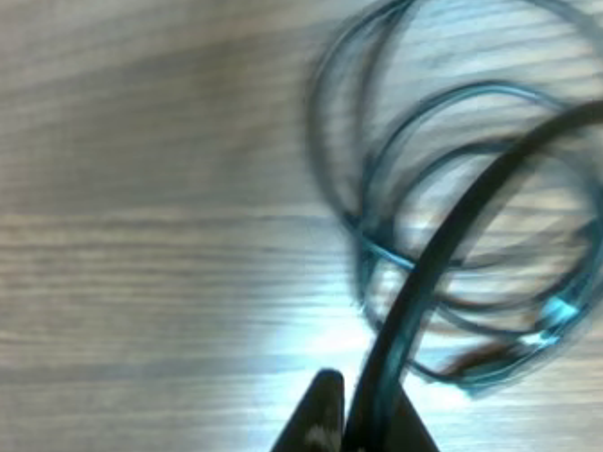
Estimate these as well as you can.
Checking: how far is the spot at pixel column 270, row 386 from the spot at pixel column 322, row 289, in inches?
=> approx. 2.2 inches
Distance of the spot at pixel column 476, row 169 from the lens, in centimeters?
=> approx. 23.7 centimeters
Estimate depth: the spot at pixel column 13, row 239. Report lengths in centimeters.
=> approx. 25.5 centimeters
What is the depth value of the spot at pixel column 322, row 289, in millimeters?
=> approx. 260 millimeters
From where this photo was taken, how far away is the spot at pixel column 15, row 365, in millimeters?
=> approx. 278 millimeters
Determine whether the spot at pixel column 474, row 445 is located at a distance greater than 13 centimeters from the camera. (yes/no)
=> yes
